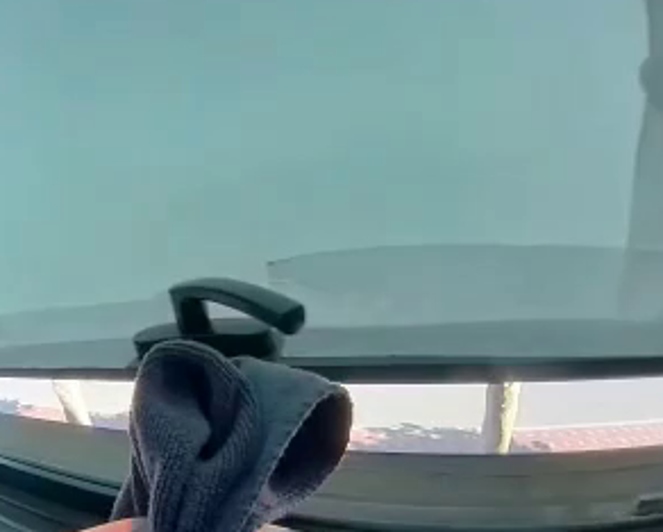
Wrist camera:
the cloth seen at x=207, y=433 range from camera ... 8.0 cm
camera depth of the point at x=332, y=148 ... 24.0 cm
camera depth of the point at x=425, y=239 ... 25.2 cm
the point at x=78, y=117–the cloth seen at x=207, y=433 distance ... 28.9 cm
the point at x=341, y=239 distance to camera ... 25.5 cm
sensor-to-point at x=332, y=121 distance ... 23.6 cm
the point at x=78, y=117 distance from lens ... 23.4 cm
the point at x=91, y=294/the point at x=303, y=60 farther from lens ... the point at x=91, y=294
